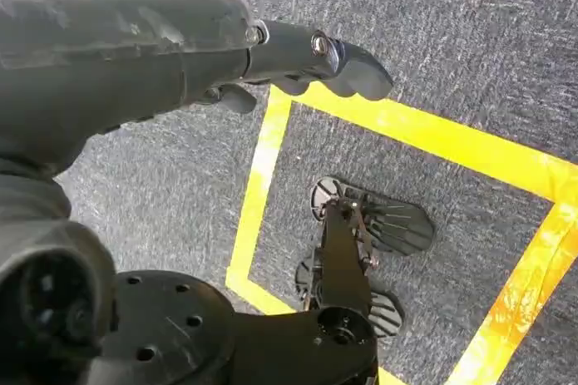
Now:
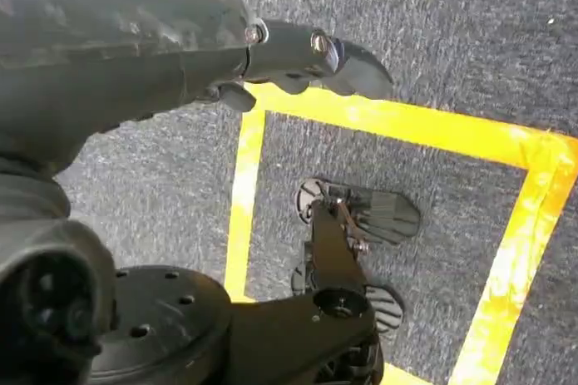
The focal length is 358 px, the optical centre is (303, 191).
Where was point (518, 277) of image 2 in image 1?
[525, 307]
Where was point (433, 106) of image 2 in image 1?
[465, 122]
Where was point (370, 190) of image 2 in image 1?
[387, 197]
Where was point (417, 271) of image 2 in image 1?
[422, 284]
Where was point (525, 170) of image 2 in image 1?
[550, 203]
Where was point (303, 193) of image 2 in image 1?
[319, 190]
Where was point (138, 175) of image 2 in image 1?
[158, 146]
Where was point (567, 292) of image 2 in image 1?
[573, 330]
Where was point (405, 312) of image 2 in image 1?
[404, 321]
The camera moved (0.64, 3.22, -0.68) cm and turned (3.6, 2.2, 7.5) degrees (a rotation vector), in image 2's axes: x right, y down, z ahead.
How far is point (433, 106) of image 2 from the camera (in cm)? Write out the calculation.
Same point in image 1: (465, 122)
Lens distortion: small
Without the rotation = (465, 122) rotated by (-3.6, -2.2, -7.5) degrees = (438, 127)
Shift in y = 127 − 106 = 21 px
Pixels from centre = 127 − 191 = -64 px
Depth = (focal length × move down − pixels from centre × move ahead) / shift = (358 × 3.22 − (-64) × (-0.68)) / 21 = (1152.76 − 43.52) / 21 = 1109.24 / 21 = 52.8 cm
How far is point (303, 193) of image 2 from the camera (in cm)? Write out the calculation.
Same point in image 1: (319, 190)
Lens distortion: small
Without the rotation = (319, 190) rotated by (-3.6, -2.2, -7.5) degrees = (306, 211)
Shift in y = 211 − 193 = 18 px
Pixels from centre = 211 − 191 = 20 px
Depth = (focal length × move down − pixels from centre × move ahead) / shift = (358 × 3.22 − 20 × (-0.68)) / 18 = (1152.76 − (-13.6)) / 18 = 1166.36 / 18 = 64.8 cm
